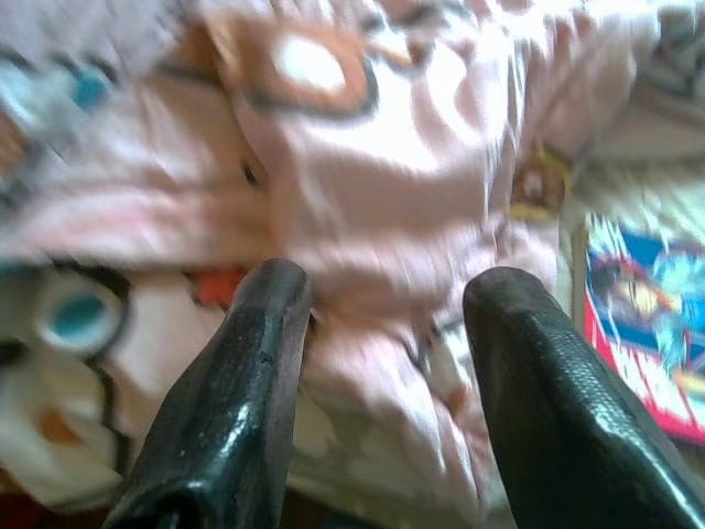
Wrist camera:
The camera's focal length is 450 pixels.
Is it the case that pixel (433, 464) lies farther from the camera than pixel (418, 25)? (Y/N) N.
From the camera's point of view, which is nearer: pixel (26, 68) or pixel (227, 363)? Pixel (227, 363).
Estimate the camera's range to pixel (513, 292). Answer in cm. 8.6 centimetres.
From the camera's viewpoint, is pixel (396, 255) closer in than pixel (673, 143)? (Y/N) Y.
